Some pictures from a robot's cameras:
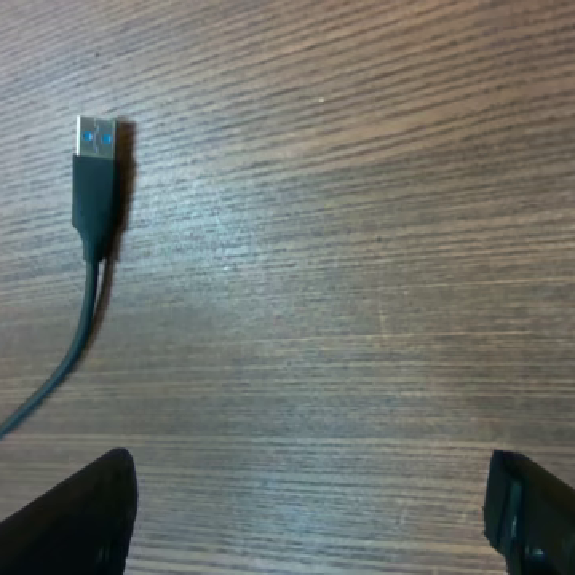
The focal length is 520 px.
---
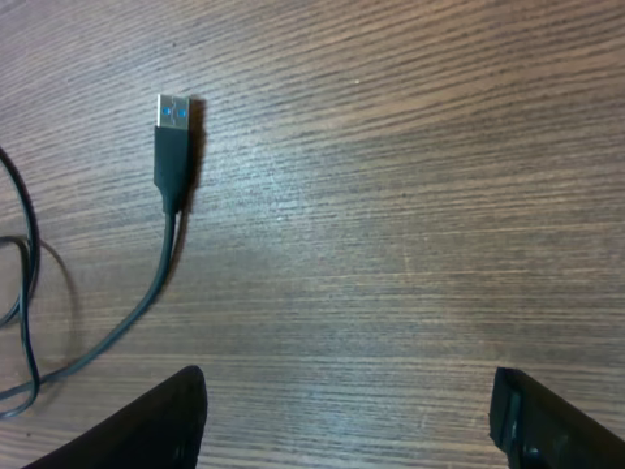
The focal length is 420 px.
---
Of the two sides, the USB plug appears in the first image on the left.
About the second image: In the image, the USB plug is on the left.
